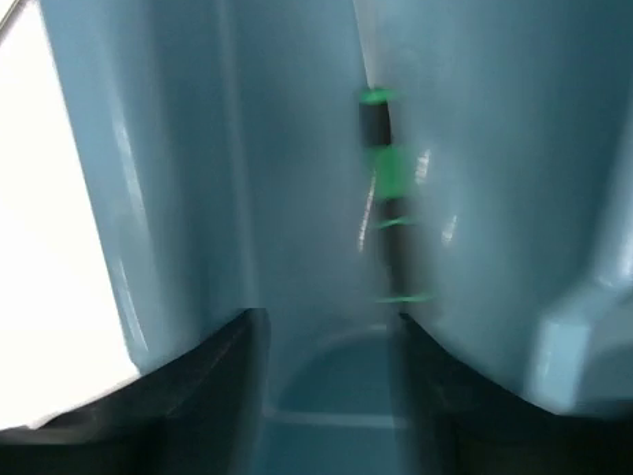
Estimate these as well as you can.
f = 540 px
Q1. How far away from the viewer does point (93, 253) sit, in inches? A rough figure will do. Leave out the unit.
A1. 10

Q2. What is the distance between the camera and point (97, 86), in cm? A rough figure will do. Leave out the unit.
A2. 12

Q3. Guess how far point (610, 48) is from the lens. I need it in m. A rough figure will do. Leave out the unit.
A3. 0.13

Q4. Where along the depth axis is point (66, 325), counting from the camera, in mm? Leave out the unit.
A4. 266

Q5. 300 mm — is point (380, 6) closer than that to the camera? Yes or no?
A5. Yes.

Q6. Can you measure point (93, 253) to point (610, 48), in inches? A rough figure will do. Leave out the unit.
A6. 8

